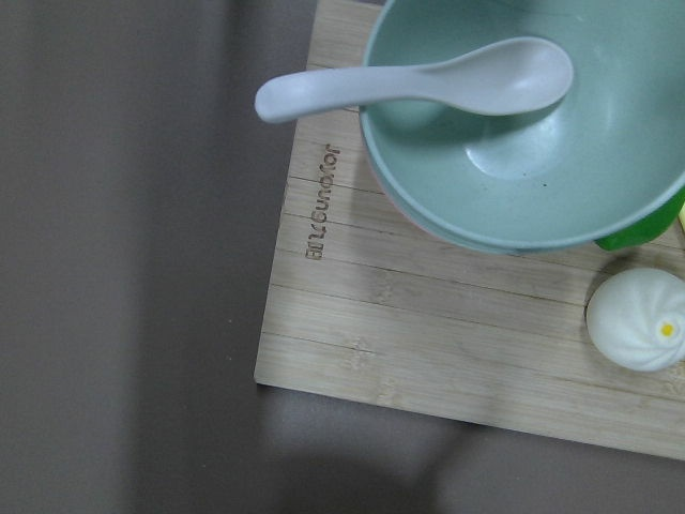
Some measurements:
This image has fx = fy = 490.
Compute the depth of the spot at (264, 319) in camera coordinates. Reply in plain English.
About 12.5 inches from the camera.
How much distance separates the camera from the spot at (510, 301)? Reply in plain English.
It's about 12.3 inches away.
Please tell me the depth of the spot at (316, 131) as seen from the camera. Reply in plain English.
Around 12.0 inches.
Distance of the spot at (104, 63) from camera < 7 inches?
no
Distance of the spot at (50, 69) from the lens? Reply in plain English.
About 12.3 inches.
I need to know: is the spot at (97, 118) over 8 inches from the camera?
yes
